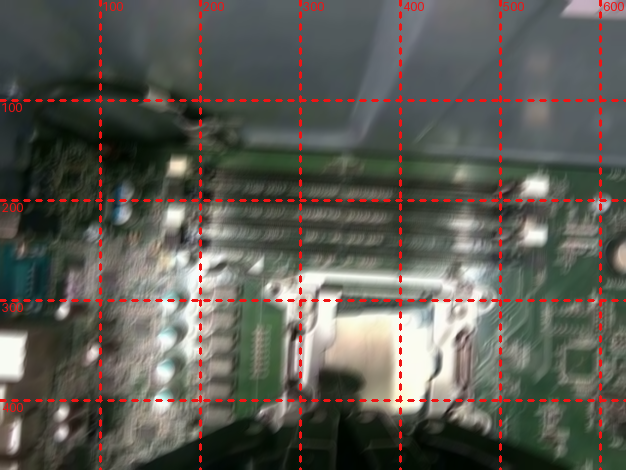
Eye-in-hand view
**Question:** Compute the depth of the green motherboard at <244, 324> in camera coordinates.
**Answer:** 7 inches.

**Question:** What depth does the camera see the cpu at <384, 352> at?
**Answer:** 6 inches.

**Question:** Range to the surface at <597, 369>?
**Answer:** 7 inches.

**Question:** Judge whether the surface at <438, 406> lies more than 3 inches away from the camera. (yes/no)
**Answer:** Yes.

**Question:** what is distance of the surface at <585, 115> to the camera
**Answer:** 5 inches.

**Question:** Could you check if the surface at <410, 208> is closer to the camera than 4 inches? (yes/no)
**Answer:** No.

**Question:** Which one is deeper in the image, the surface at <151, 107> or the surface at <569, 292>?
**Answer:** The surface at <569, 292>.

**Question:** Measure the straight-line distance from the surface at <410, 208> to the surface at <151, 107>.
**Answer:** 4 inches.

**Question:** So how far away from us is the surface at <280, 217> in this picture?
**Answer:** 7 inches.

